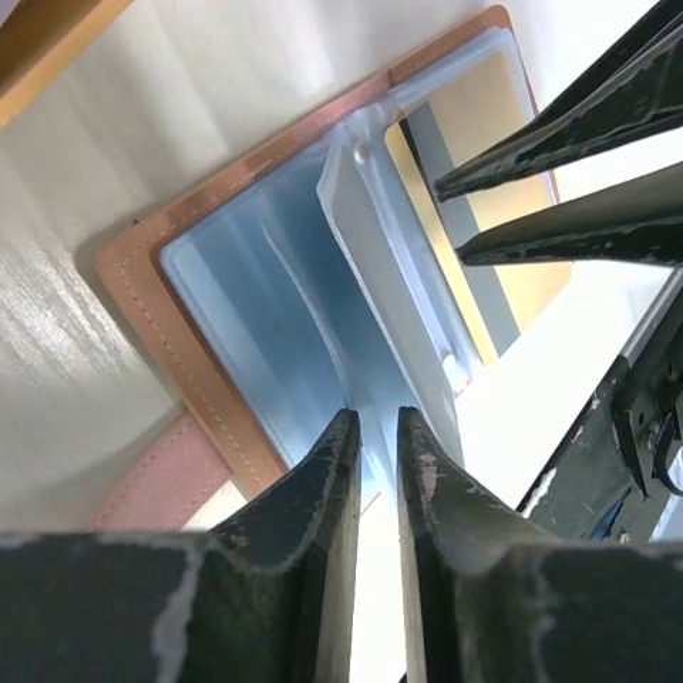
Q: lateral offset of the tan oval raised-rim tray at [30, 67] from the end effector's fingertips.
Answer:
Measured left/right from the fingertips, the tan oval raised-rim tray at [30, 67] sits 4.4 centimeters to the left.
